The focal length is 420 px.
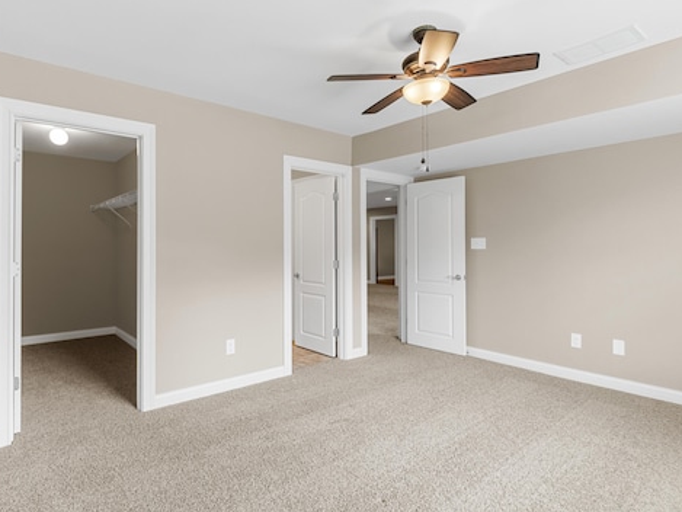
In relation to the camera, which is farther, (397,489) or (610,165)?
(610,165)

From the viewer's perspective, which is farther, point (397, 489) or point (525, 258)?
point (525, 258)

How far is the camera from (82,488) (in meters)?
2.15

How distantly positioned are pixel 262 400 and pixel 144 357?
3.18 ft

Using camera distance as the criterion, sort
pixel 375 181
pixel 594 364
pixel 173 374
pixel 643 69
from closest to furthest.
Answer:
pixel 643 69 → pixel 173 374 → pixel 594 364 → pixel 375 181

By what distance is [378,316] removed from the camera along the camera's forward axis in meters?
7.32

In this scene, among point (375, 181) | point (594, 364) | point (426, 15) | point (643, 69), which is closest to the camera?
point (426, 15)

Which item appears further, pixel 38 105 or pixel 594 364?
pixel 594 364

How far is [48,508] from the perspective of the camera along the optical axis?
1977 millimetres

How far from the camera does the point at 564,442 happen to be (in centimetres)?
273

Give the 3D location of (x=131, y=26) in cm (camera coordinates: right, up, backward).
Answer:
(-116, 127, -227)

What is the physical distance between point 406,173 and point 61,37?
361 cm

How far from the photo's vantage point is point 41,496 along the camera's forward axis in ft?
6.77

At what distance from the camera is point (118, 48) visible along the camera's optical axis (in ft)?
8.24

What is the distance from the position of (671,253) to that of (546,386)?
4.86 ft

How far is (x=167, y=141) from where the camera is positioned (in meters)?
3.22

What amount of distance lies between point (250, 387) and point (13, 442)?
5.47 ft

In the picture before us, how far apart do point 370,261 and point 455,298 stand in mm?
8010

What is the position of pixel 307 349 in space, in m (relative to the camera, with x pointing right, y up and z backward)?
(-0.40, -1.11, -5.03)

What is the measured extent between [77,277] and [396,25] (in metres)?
5.21

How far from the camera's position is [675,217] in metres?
3.46

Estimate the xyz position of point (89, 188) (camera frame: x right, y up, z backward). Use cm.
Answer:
(-339, 91, -554)

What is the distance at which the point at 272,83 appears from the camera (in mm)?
3082
